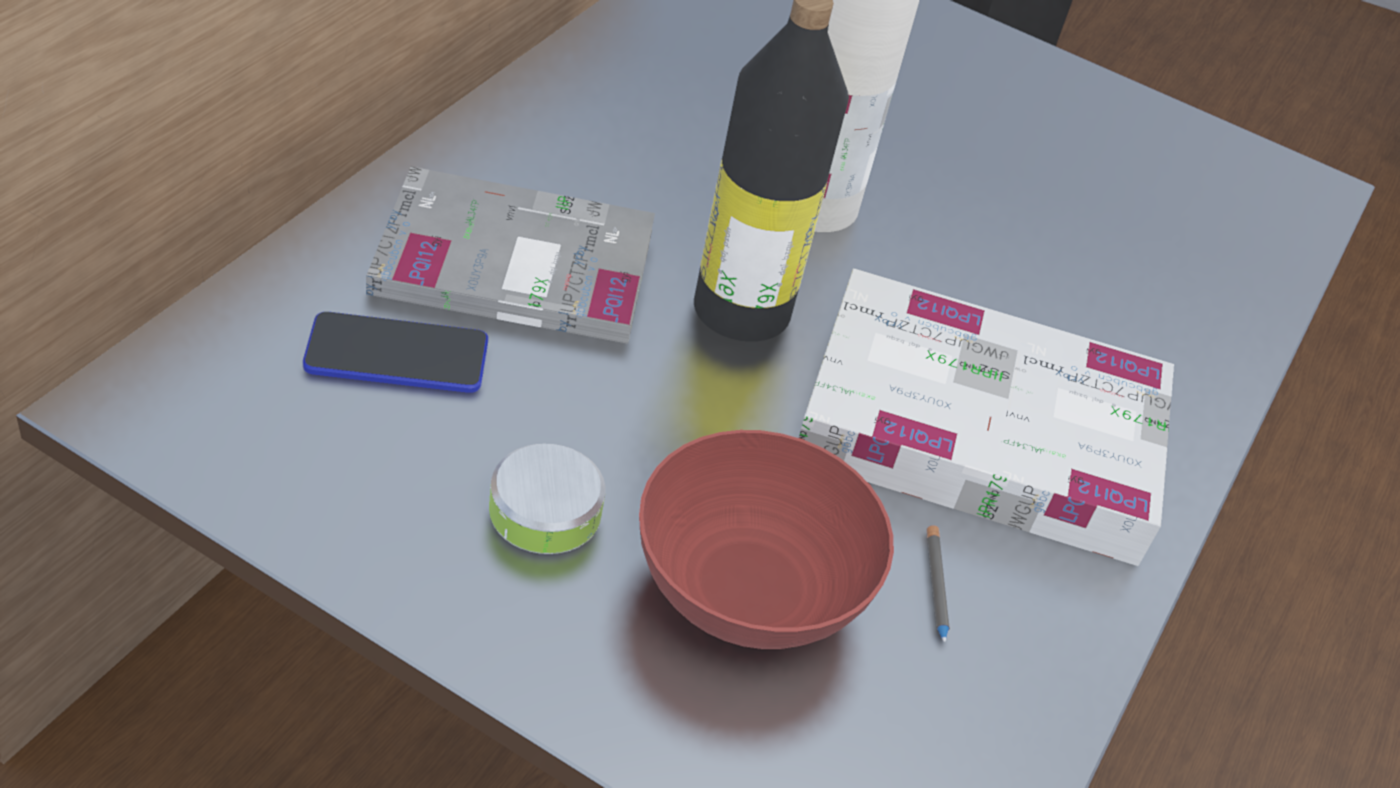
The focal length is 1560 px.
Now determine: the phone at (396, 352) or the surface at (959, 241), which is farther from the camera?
surface at (959, 241)
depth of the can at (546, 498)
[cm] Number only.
114
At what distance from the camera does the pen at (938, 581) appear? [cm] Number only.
118
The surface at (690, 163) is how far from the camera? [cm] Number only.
151
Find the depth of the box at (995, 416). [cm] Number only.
125
